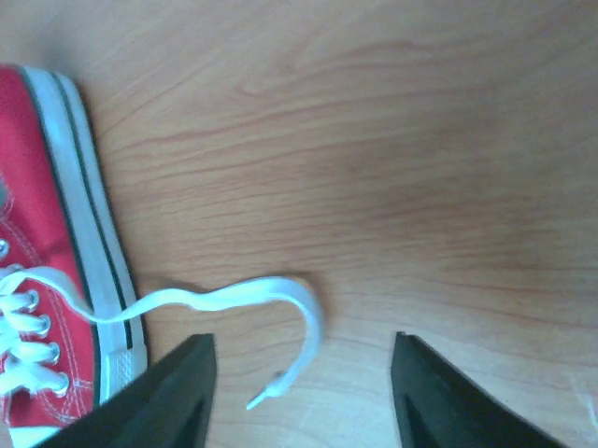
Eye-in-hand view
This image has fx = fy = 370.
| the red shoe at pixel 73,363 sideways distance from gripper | 11.9 centimeters left |
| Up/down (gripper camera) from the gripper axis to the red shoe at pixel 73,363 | Down |
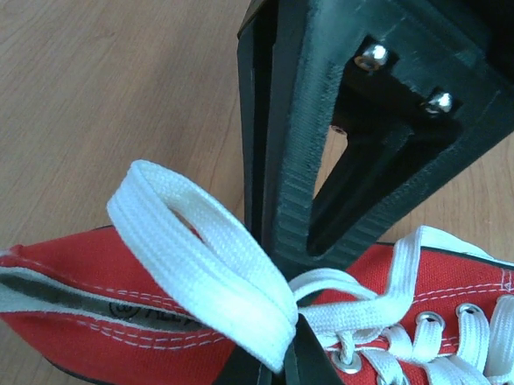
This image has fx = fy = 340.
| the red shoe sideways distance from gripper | 6.1 centimeters left |
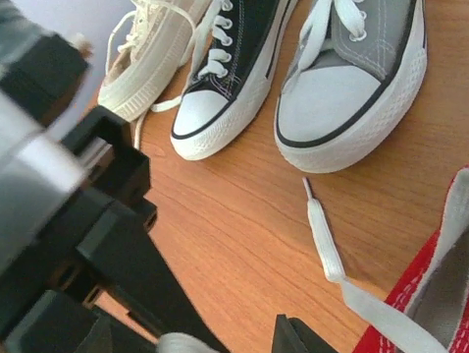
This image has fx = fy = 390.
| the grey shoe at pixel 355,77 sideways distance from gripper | 9.2 centimeters right |
